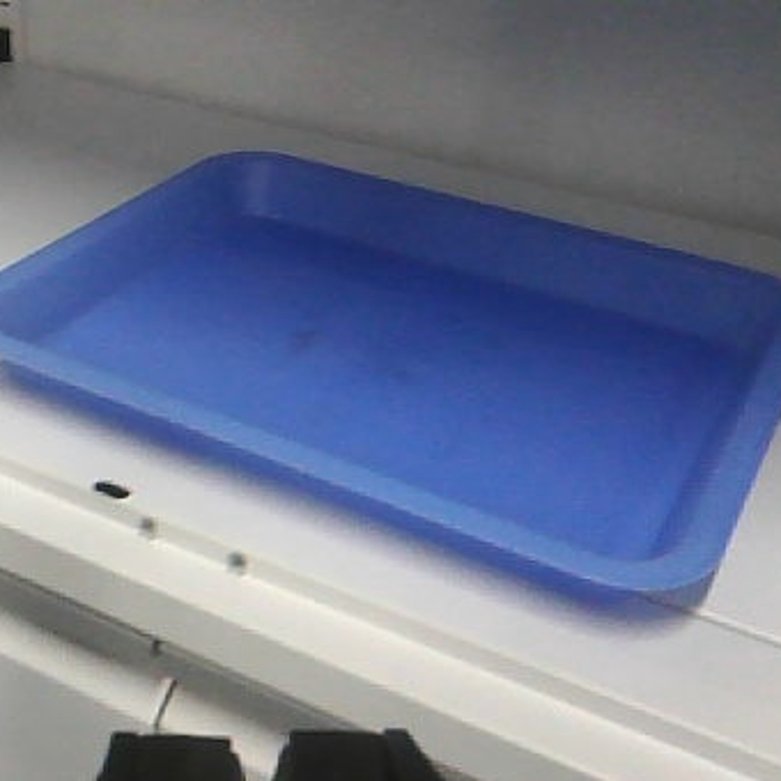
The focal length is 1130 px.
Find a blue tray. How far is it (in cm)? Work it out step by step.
Position in the image: (547, 396)
Endpoints: (19, 262), (763, 452)
Span in pixels = √((763 − 19)² + (452 − 262)²) = 768 px
Actual span ≈ 32.9 cm
Depth = focal length × actual span ÷ span in pixels = 1130 × 32.9 ÷ 768 = 48.4 cm
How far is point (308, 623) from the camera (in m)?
0.38
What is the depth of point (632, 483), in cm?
45.1
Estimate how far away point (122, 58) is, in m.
0.82
